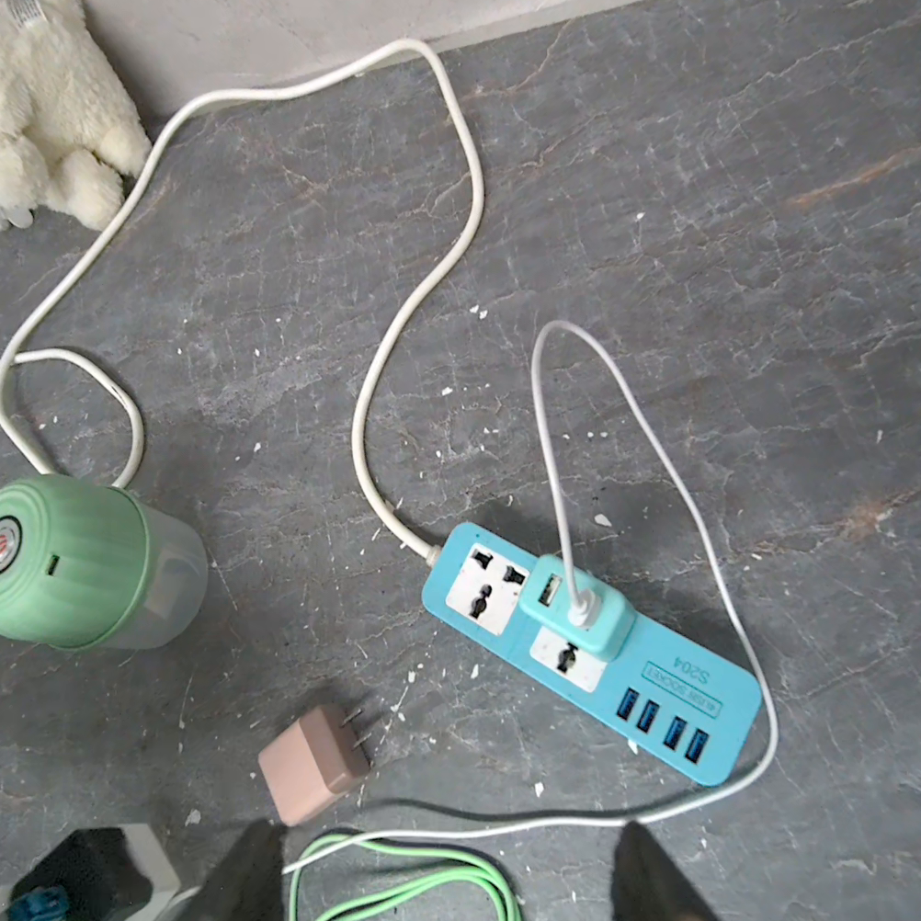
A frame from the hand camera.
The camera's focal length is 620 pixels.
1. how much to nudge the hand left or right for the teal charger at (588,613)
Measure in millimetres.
Right by 49 millimetres.
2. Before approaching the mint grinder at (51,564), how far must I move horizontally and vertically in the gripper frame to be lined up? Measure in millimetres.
Left by 198 millimetres, down by 75 millimetres.
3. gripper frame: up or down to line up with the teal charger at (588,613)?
Down.
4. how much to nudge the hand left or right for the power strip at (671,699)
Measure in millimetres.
Right by 93 millimetres.
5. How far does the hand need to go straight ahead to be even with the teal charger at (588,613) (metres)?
About 0.126 metres.
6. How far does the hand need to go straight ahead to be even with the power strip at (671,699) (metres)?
About 0.142 metres.
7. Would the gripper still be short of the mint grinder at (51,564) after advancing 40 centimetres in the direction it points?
Nope.
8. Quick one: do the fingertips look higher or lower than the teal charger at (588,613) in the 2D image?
Lower.
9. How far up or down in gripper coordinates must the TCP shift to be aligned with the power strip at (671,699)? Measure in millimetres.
Down by 105 millimetres.
